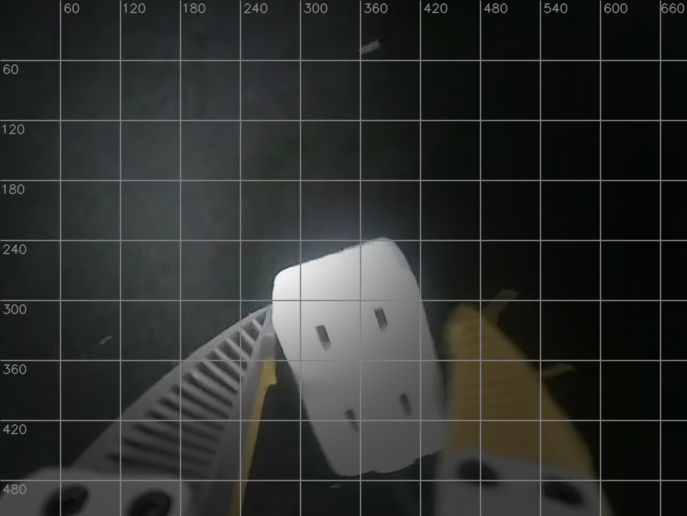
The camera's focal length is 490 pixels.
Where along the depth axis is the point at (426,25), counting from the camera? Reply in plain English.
Its depth is about 9.7cm.
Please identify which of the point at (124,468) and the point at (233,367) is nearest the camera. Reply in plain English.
The point at (124,468) sits closer.
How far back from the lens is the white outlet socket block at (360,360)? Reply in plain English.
Somewhere near 10.8cm.
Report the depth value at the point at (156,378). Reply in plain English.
I'd estimate 11.9cm.
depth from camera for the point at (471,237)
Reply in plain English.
The point at (471,237) sits about 10.8cm away.
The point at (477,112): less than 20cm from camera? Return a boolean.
true
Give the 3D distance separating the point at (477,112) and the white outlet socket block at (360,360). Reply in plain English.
Roughly 5.8cm in a straight line.
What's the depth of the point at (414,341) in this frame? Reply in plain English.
About 10.6cm.
